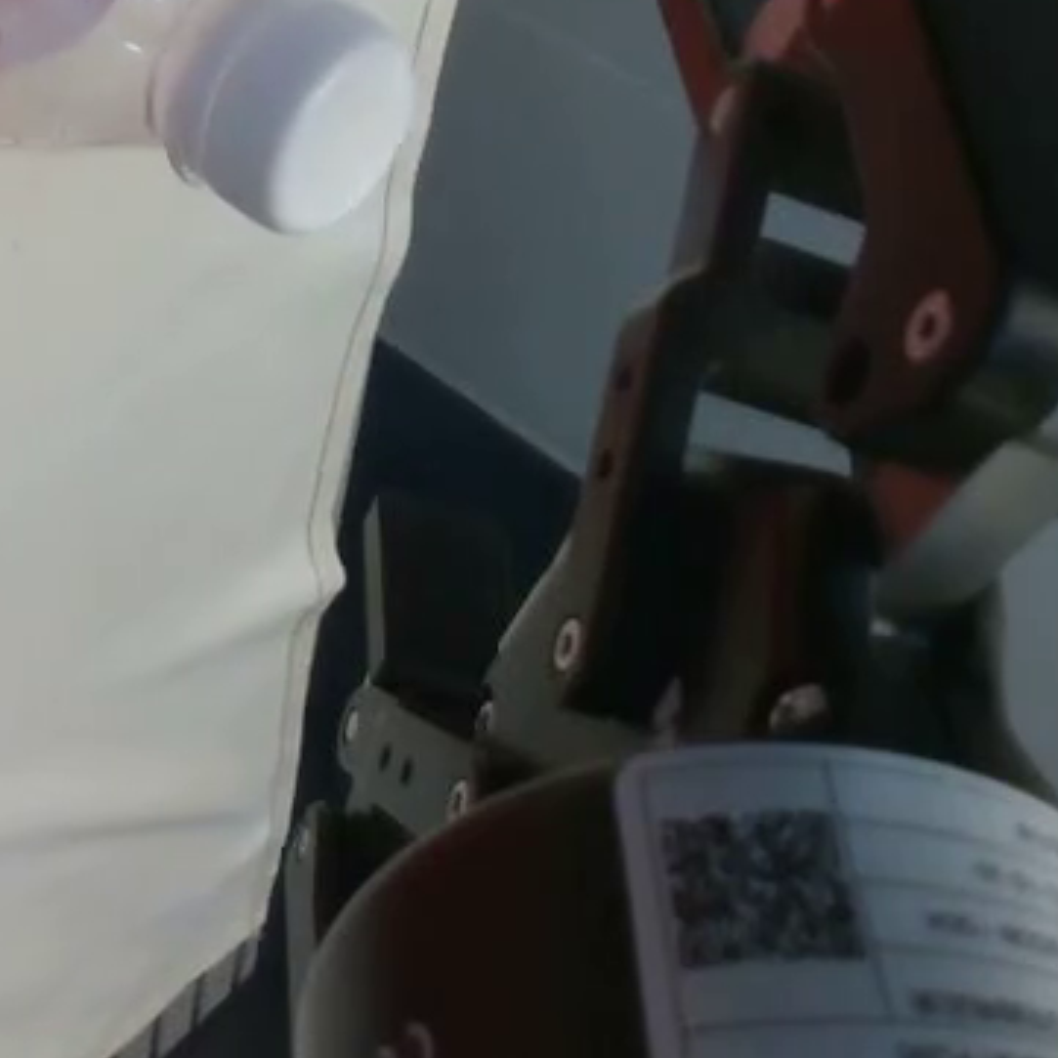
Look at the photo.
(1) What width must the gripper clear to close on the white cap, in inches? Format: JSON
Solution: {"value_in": 1.3}
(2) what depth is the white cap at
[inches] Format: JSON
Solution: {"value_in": 9.2}
